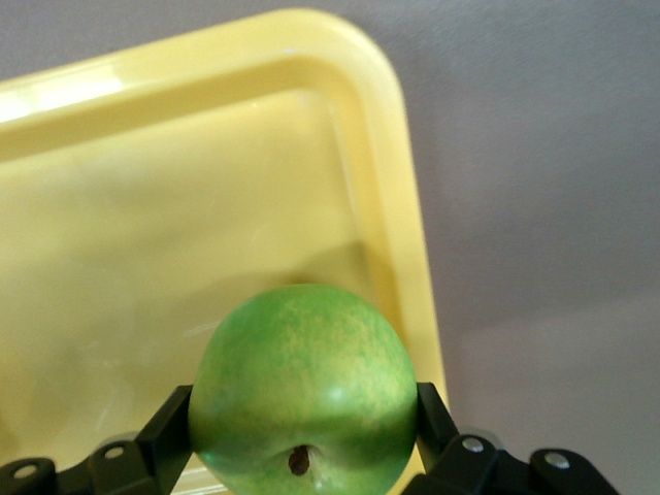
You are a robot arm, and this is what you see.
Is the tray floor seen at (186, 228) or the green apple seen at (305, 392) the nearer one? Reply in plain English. Of the tray floor seen at (186, 228) and the green apple seen at (305, 392), the lower depth value goes to the green apple.
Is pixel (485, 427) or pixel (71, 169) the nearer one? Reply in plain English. Of pixel (485, 427) and pixel (71, 169), the lower depth value goes to pixel (71, 169).
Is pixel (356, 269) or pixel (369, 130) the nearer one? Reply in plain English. Of pixel (356, 269) and pixel (369, 130), the lower depth value goes to pixel (369, 130).
